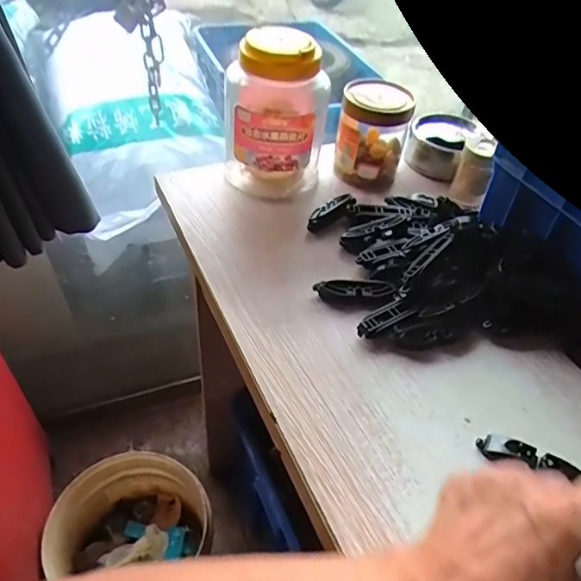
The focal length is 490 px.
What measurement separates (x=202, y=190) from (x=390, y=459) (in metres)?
0.394

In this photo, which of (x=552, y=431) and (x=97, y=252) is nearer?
(x=552, y=431)

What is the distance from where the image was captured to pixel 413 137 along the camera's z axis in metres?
0.667

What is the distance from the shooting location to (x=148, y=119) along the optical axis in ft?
3.705

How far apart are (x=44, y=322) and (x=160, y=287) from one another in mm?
291

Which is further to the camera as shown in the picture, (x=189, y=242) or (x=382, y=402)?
(x=189, y=242)

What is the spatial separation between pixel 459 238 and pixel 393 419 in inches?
7.60

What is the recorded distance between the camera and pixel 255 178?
58.1cm

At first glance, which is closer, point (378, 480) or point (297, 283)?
point (378, 480)

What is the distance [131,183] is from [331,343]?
30.29 inches

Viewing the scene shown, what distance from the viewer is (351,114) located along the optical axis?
0.588m

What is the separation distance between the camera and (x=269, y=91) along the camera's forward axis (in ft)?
1.862

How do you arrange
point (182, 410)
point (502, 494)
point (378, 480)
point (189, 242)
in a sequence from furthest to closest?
point (182, 410) > point (189, 242) > point (378, 480) > point (502, 494)

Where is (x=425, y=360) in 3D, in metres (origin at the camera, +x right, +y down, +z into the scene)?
(0.122, 0.063, 0.447)

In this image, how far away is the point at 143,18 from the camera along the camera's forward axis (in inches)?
35.77

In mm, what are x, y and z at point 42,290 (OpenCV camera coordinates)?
(-468, 1, 934)

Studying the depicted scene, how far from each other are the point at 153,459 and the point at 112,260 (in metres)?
0.448

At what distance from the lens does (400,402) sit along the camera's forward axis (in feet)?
1.366

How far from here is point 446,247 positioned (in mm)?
481

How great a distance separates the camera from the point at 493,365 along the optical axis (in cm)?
44.8

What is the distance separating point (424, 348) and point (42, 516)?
776mm

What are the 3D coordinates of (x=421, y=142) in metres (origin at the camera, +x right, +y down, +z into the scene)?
(0.177, -0.199, 0.666)

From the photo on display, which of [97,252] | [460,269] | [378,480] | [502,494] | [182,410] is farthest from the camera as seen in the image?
[182,410]
